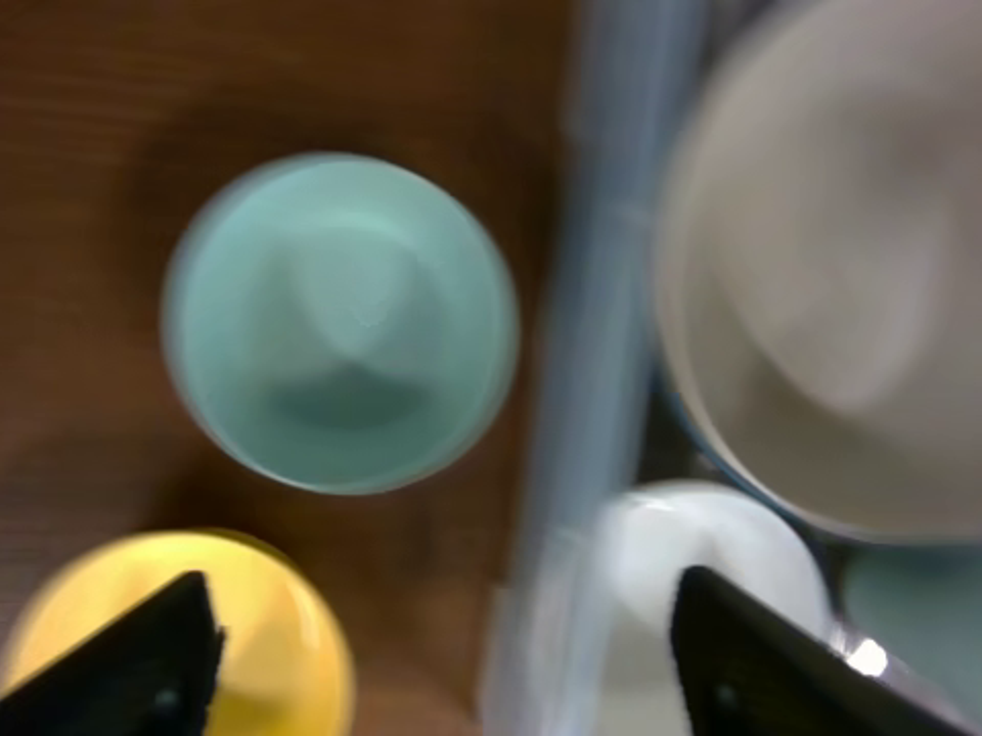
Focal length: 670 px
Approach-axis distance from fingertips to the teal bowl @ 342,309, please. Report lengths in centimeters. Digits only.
19.3
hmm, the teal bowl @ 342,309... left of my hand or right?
left
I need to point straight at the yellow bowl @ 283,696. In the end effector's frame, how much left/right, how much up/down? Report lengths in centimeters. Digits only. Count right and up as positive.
(-7.2, -17.7)
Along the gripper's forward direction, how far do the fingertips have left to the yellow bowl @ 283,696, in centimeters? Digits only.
12.0
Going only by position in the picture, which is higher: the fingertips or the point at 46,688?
the fingertips
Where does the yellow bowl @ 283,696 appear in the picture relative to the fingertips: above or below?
below
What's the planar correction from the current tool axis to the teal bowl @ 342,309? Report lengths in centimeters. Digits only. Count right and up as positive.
(-4.6, -2.9)
